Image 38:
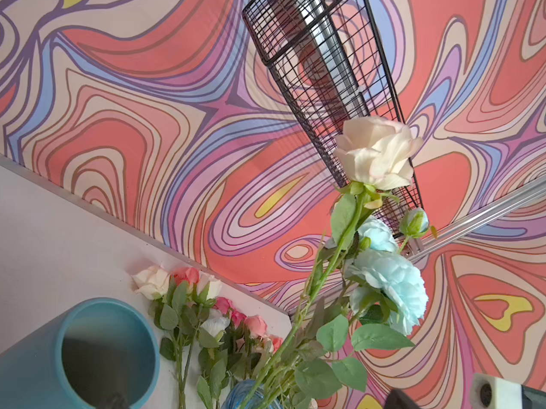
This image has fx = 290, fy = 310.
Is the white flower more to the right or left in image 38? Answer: right
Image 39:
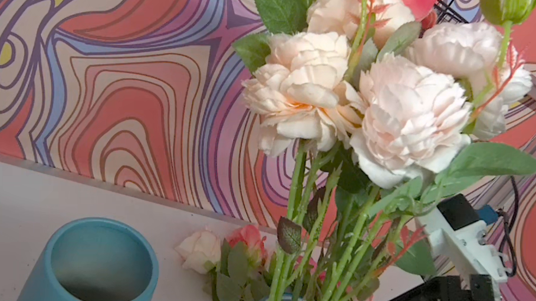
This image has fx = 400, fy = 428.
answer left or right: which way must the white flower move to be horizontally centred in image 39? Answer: left
